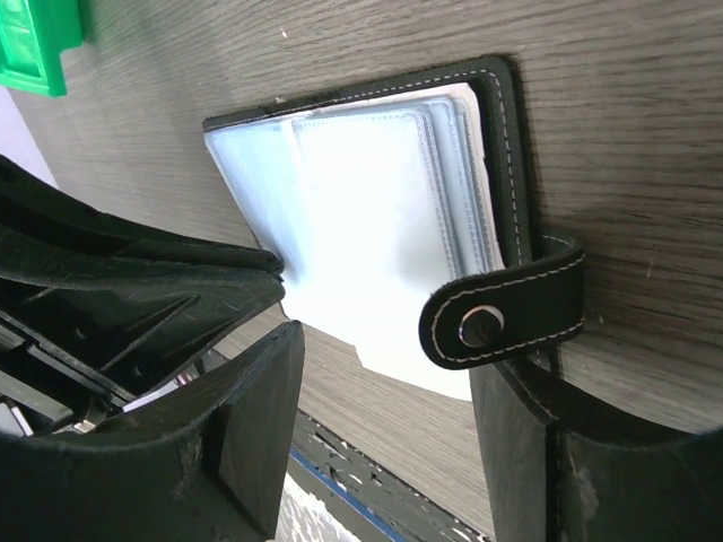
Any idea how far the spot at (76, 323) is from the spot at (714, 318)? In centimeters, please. The real-world distance between the spot at (76, 323) and the spot at (714, 318) is approximately 21.3cm.
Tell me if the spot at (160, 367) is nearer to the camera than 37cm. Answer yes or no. yes
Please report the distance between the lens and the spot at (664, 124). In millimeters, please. From the viewpoint of this photo, the spot at (664, 124) is 88mm away.
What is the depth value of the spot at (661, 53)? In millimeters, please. In this image, the depth of the spot at (661, 53) is roughly 83mm.
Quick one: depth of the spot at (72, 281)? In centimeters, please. The camera is separated from the spot at (72, 281) by 18.2cm.
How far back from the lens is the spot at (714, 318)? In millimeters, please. The spot at (714, 318) sits 96mm from the camera.
